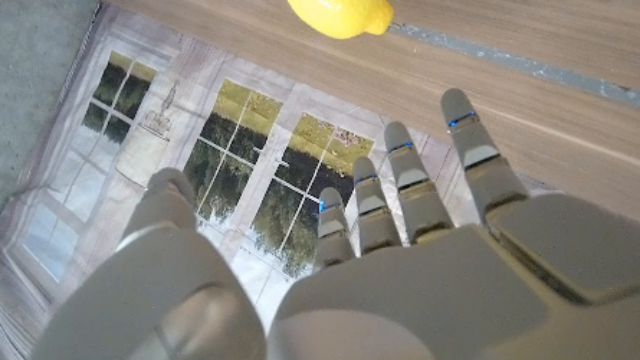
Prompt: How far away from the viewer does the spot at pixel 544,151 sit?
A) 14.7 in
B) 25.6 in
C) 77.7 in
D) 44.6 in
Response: A)

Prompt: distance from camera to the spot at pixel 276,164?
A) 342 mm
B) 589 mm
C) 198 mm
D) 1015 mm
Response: B)

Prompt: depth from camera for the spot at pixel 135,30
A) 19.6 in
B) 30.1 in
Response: B)

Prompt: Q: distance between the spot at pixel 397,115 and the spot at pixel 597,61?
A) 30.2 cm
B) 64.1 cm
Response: A)

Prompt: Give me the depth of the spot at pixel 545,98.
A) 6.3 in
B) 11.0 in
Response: B)

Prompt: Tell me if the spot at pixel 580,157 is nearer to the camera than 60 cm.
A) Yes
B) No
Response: A)

